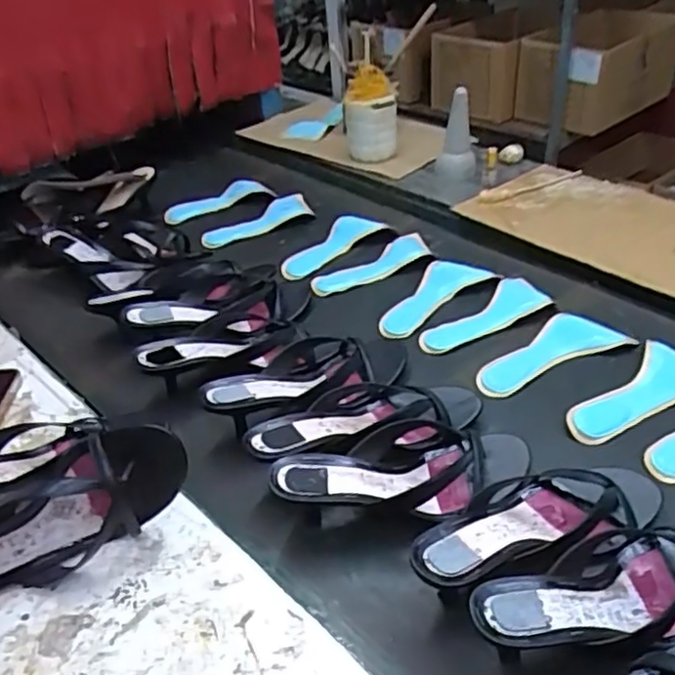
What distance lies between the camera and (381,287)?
956 millimetres

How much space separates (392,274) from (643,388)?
1.309 ft

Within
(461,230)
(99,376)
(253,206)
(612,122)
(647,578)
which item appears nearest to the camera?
(647,578)

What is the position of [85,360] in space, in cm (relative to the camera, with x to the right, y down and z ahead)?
(-33.8, 3.4, 89.2)

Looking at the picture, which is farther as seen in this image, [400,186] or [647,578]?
[400,186]

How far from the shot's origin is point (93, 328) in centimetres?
92.7

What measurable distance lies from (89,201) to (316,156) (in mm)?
442

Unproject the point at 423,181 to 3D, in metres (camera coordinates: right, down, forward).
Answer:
(0.158, -0.280, 1.253)

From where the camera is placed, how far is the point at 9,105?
1.09m

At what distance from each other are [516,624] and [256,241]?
806 mm

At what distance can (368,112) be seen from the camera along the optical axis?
4.044 ft

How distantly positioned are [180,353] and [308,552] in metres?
0.29

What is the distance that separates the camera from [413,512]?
22.67 inches

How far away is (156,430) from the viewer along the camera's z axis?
21.08 inches

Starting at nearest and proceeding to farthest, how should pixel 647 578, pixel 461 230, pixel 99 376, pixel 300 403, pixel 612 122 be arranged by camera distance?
pixel 647 578, pixel 300 403, pixel 99 376, pixel 461 230, pixel 612 122

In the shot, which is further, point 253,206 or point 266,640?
point 253,206

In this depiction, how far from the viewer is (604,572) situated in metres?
0.52

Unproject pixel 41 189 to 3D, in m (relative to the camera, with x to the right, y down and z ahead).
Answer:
(-0.480, -0.235, 1.118)

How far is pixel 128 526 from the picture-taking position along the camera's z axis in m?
0.56

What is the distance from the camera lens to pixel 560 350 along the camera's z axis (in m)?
0.79

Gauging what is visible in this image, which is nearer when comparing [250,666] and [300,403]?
[250,666]

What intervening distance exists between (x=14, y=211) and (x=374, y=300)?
0.63 metres

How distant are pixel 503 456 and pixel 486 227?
0.51 meters
